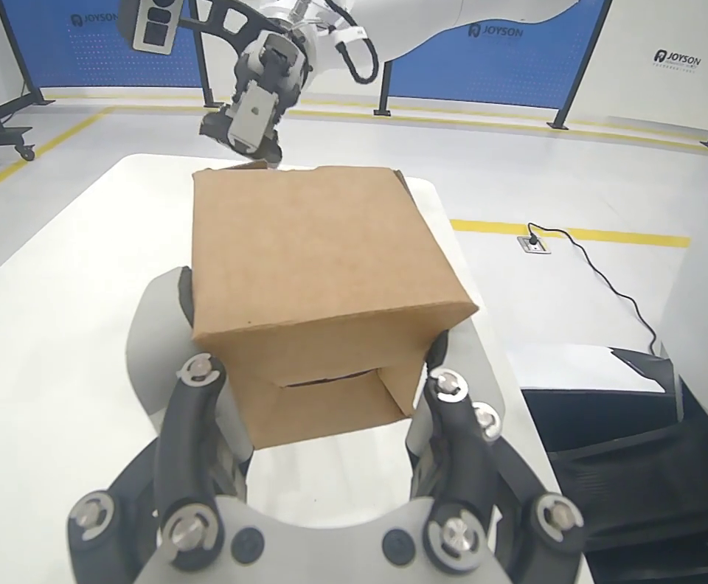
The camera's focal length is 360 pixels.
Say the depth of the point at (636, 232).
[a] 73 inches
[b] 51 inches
[a] 73 inches
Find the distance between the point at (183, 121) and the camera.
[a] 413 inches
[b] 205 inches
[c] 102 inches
[c] 102 inches
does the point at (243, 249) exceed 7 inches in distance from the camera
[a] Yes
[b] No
[b] No
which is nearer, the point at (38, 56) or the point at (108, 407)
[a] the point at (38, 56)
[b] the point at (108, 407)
[b] the point at (108, 407)
